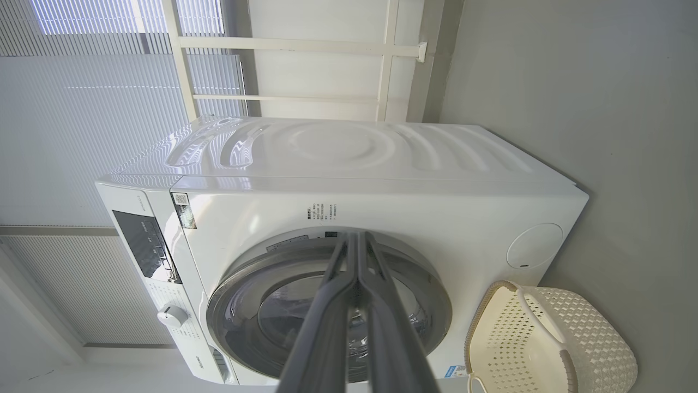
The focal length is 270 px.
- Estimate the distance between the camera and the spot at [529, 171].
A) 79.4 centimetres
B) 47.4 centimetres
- B
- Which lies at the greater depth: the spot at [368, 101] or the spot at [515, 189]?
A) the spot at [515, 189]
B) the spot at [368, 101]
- B
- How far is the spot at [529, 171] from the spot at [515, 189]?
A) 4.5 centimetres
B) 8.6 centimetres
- B
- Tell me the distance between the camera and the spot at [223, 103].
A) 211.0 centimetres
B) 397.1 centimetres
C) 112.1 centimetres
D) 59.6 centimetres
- C
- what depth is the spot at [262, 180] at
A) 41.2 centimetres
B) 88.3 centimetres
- A
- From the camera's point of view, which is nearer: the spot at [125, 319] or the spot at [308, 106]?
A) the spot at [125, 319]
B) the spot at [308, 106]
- B
